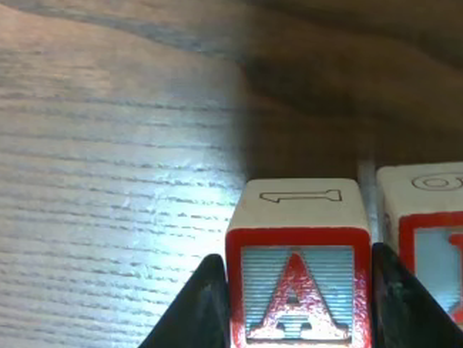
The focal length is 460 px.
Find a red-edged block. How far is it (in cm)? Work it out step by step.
Position in the image: (297, 237)
Opposite edges: (228, 266), (369, 266)
Size in pixels = 369 - 228 = 141 px
True size ≈ 2.6 cm
Depth = focal length * true size / size in pixels = 460 * 2.6 / 141 = 8.5 cm
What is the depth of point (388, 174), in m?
0.114
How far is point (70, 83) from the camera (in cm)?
12.0
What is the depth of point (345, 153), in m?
0.120
